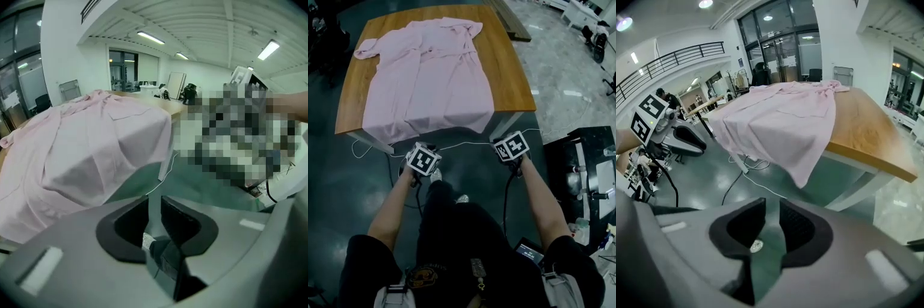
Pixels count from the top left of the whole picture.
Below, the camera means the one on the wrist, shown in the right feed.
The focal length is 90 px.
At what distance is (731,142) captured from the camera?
0.37 metres

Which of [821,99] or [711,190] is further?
[711,190]

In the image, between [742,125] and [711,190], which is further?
[711,190]

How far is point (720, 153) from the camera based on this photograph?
60.98 inches

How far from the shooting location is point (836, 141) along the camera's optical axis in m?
0.15

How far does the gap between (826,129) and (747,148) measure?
253 mm

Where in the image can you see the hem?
[801,184]

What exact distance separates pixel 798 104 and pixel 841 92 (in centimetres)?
38.9

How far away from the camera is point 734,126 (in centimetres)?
31.5

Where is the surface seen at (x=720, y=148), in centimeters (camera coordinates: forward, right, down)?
(166.2, -97.5, -11.3)

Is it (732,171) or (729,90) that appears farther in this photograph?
(729,90)

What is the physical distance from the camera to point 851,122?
0.18m

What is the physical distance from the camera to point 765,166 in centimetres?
118.7

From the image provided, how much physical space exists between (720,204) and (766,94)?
1170 millimetres

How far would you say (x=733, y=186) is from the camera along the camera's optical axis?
3.437 ft

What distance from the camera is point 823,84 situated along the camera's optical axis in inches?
18.35

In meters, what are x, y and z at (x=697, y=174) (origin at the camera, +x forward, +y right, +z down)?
(1.313, -1.251, 0.345)

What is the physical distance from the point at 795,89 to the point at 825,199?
3.201 ft
